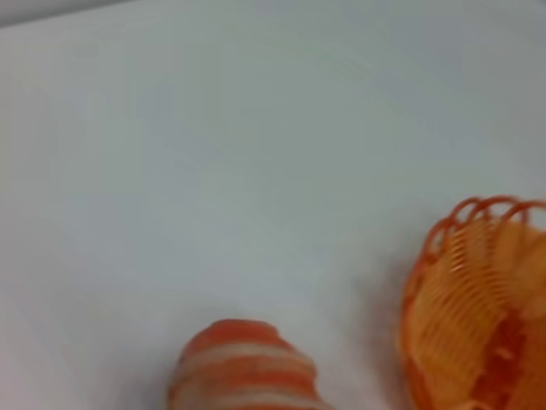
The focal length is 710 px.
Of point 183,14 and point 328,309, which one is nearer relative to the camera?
point 328,309

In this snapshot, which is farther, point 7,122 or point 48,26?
point 48,26

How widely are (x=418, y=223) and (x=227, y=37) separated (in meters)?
0.181

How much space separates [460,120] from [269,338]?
0.960ft

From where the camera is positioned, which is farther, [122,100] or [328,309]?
[122,100]

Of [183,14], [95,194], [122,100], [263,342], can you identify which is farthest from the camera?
[183,14]

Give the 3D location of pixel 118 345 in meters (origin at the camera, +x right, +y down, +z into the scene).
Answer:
(-0.063, 0.058, 0.292)

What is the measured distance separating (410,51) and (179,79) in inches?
8.54

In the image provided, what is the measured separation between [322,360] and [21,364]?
13.0 cm

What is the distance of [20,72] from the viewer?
1.250ft

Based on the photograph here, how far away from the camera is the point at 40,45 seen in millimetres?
403

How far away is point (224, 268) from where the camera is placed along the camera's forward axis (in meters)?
0.341

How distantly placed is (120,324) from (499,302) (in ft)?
0.647

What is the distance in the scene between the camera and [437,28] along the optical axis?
23.99 inches

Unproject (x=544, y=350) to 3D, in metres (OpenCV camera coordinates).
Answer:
(0.133, 0.072, 0.369)

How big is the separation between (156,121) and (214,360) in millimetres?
172

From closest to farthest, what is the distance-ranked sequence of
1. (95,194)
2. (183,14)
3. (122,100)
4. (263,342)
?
(263,342) → (95,194) → (122,100) → (183,14)

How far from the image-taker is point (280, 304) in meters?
0.339

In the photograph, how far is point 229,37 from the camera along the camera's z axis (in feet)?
1.588

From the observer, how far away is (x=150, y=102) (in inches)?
15.91

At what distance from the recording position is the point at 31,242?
309 millimetres

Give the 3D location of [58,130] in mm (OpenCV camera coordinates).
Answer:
(-110, -38, 361)

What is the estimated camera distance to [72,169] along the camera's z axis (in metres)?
0.347
